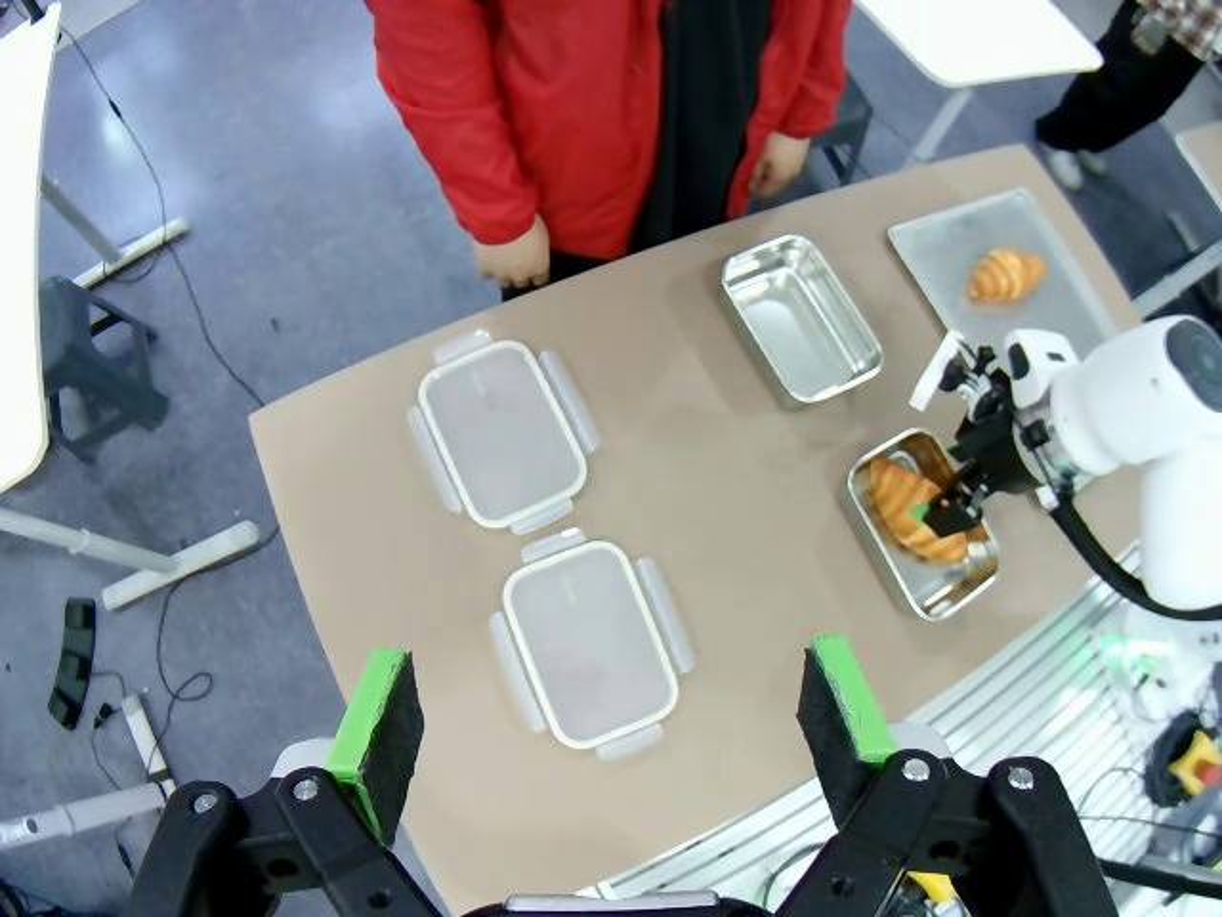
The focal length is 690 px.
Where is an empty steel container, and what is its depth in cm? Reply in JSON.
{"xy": [804, 316], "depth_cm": 77.5}
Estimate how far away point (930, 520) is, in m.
0.595
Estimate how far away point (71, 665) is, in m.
1.387
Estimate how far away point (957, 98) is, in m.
1.210
